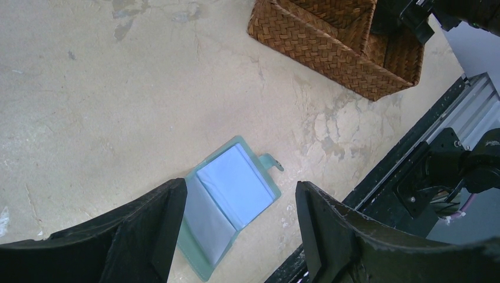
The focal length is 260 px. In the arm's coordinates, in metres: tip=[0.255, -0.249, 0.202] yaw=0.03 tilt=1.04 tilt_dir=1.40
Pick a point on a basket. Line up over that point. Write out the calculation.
Basket: pixel (315, 29)
Where the gripper would land: (199, 185)
Offset right in the image: about 0.124 m
Offset up in the image: about 0.192 m
Image right, in the arm's axes = (cos(yaw), sin(yaw)) = (cos(0.03), sin(0.03)) = (1.000, 0.030)
Image up, in the arm's axes = (-sin(yaw), cos(yaw)) = (-0.030, 1.000)
Move = offset right * image right + offset up * image up = 0.124 * (1.000, 0.030) + 0.192 * (-0.030, 1.000) = (0.118, 0.196) m
New position = tip + move = (0.255, -0.249) + (0.118, 0.196) = (0.373, -0.053) m
Distance to move = sqrt(0.118^2 + 0.196^2) = 0.229 m
Lined up before moving (within 0.02 m)? 0.229 >= 0.02, so no
